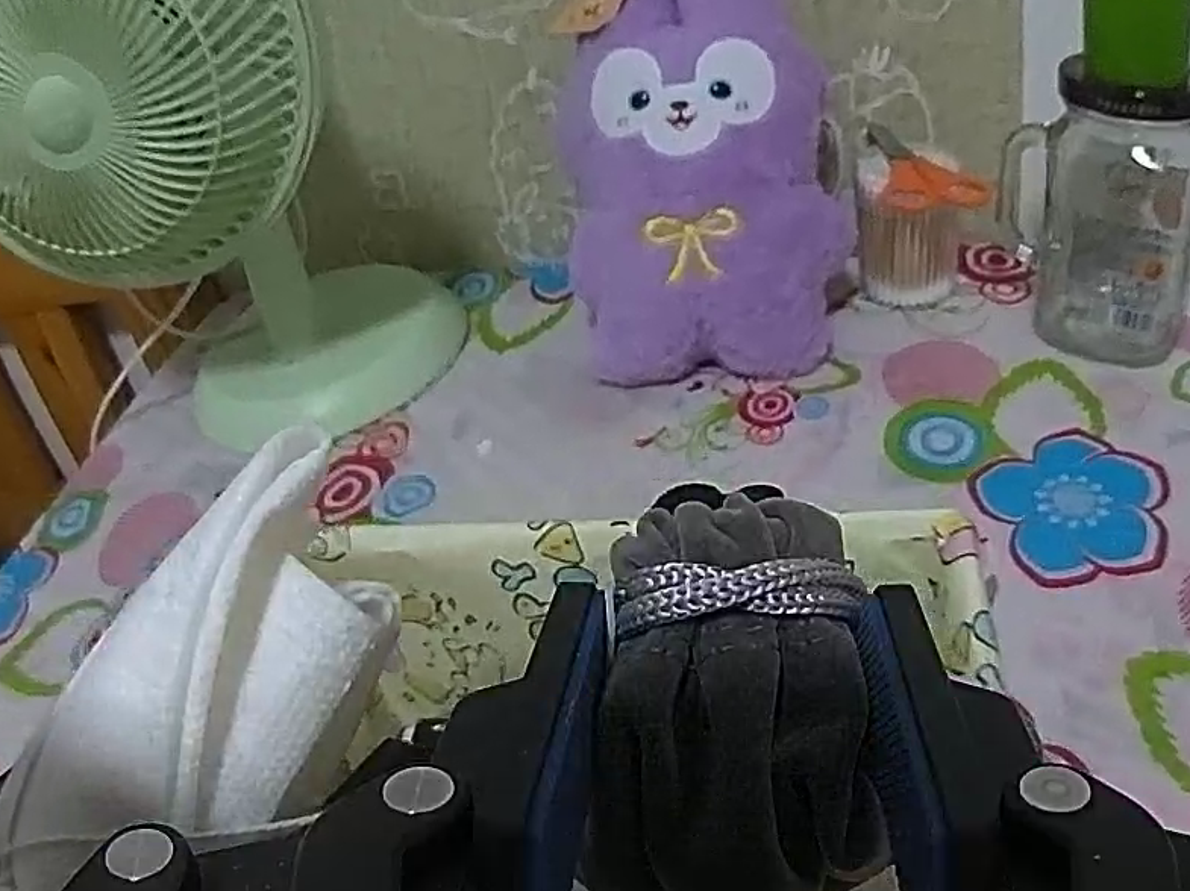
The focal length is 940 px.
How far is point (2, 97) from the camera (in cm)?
29.2
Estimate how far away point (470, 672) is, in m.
0.260
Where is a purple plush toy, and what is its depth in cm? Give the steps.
Location: (711, 246)
Opposite edges: (572, 179), (815, 156)
Span in pixels = √((815 − 572)² + (179 − 156)²) = 244 px
True span ≈ 11.9 cm
Depth = focal length × true span / span in pixels = 940 × 11.9 / 244 = 45.8 cm
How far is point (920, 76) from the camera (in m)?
0.506
